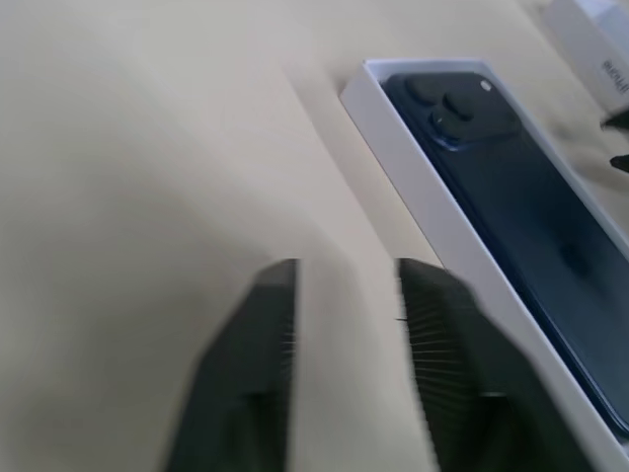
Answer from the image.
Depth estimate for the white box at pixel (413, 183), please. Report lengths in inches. 6.1 inches
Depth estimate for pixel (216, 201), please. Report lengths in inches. 4.8 inches
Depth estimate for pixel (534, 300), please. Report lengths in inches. 5.3 inches
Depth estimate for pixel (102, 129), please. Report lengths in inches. 4.7 inches
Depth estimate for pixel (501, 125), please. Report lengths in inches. 6.9 inches
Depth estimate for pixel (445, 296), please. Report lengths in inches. 3.0 inches
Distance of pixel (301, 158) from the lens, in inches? 5.7 inches
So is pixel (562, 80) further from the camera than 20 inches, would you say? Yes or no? No
